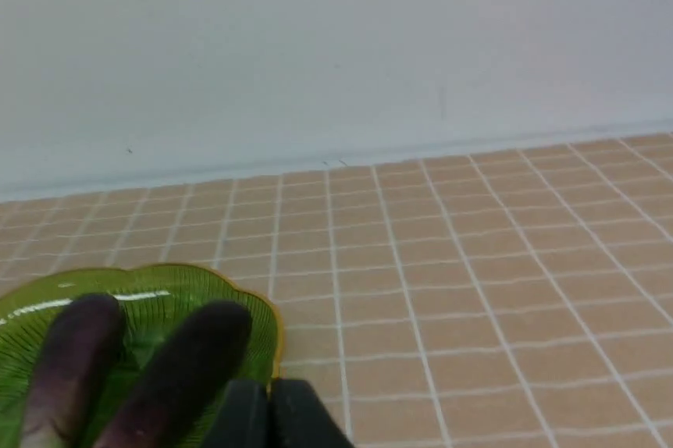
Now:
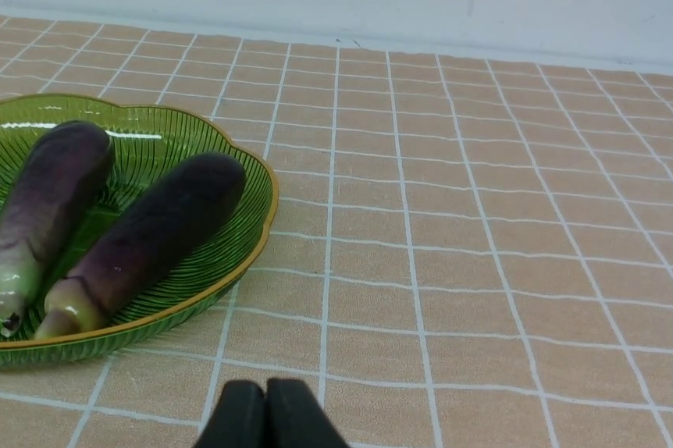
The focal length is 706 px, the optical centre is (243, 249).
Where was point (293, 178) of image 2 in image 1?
[300, 305]
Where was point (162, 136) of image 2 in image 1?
[169, 292]
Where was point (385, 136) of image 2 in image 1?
[382, 247]
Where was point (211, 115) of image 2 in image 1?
[215, 257]
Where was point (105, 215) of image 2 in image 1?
[124, 377]
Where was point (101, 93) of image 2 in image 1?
[110, 258]
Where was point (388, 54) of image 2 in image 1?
[374, 167]
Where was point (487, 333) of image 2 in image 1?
[514, 431]
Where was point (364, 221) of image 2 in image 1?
[374, 336]
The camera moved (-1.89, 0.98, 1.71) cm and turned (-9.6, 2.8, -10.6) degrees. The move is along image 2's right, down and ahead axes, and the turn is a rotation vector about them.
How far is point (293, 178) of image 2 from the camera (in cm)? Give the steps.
Same point in image 1: (300, 305)
Lens distortion: small
Corrected for the turn = (300, 305) rotated by (9.6, -2.8, 10.6) degrees = (265, 193)
Disparity in x = 265 - 293 = -28 px
Pixels from centre = 265 - 243 = 22 px
Depth = (focal length × move right - pixels from centre × move ahead) / disparity = (706 × (-1.89) - 22 × 1.71) / (-28) = (-1334.34 - 37.62) / (-28) = -1371.96 / (-28) = 49.0 cm
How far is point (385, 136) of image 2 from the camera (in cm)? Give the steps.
Same point in image 1: (382, 247)
Lens distortion: small
Corrected for the turn = (382, 247) rotated by (9.6, -2.8, 10.6) degrees = (357, 151)
Disparity in x = 357 - 385 = -28 px
Pixels from centre = 357 - 243 = 114 px
Depth = (focal length × move right - pixels from centre × move ahead) / disparity = (706 × (-1.89) - 114 × 1.71) / (-28) = (-1334.34 - 194.94) / (-28) = -1529.28 / (-28) = 54.6 cm
